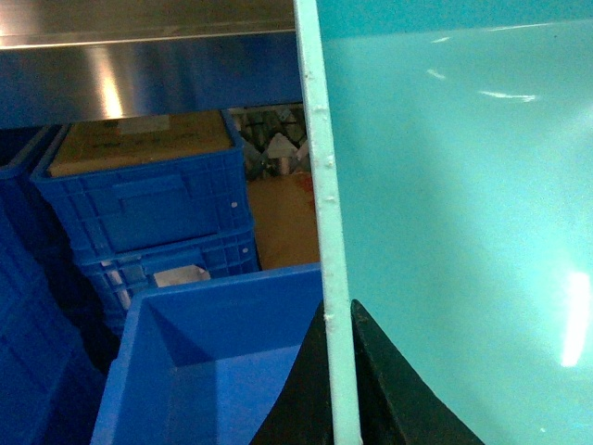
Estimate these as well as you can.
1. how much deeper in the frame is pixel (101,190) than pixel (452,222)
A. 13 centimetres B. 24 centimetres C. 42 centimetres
C. 42 centimetres
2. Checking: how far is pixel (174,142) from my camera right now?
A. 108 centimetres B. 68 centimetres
B. 68 centimetres
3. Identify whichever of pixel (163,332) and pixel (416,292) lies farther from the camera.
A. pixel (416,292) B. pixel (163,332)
B. pixel (163,332)
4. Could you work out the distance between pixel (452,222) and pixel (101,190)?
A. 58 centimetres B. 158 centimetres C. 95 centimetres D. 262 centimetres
A. 58 centimetres
